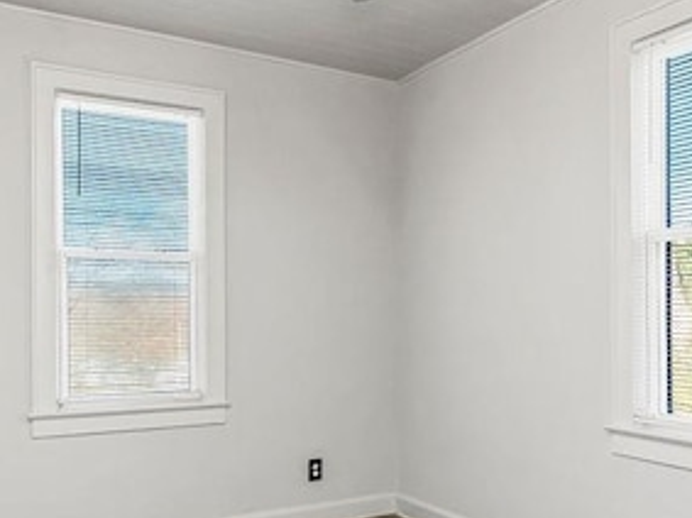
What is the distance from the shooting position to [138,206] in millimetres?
4051

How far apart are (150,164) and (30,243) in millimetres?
698

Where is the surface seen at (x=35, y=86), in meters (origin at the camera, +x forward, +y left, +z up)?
(3.80, 1.39, 0.77)

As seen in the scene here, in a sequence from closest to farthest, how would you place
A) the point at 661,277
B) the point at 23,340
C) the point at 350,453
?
the point at 661,277, the point at 23,340, the point at 350,453

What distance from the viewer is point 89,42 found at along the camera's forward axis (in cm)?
394

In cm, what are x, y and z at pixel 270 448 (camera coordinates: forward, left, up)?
(427, 40, -101)

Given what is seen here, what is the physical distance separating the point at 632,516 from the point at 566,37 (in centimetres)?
201

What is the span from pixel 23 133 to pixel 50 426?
133 cm

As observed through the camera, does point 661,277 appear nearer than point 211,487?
Yes

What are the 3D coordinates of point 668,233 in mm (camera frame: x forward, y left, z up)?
(3002, -1222, 94)

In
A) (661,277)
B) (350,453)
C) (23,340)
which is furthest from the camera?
(350,453)

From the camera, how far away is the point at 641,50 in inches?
123

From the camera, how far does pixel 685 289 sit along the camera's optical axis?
9.73 feet

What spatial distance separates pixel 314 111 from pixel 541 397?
79.5 inches

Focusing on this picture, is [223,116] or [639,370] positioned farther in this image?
[223,116]

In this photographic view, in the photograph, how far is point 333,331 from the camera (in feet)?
14.8

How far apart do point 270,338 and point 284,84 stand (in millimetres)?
1368

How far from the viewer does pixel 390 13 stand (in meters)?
3.75

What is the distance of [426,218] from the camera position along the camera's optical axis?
4.45 m

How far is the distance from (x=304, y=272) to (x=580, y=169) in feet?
5.46

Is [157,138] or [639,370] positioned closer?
[639,370]

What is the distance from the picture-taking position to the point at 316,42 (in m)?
4.16

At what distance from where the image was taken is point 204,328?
4.13 metres
